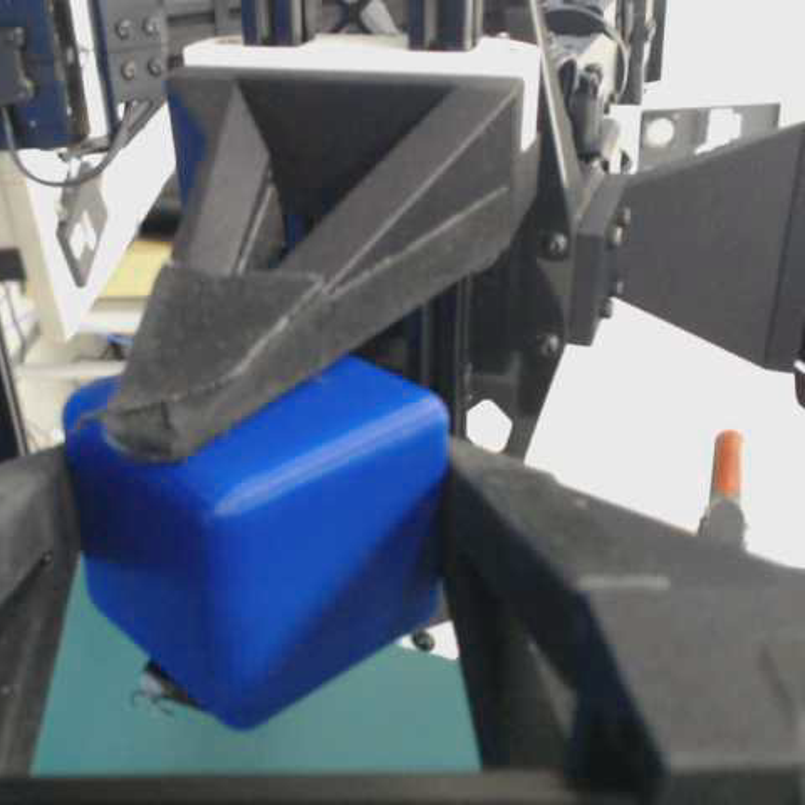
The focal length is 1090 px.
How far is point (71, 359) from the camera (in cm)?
233.0
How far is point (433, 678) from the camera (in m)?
0.676
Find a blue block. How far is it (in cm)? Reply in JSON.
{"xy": [262, 560], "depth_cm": 13.0}
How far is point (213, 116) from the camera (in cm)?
18.2
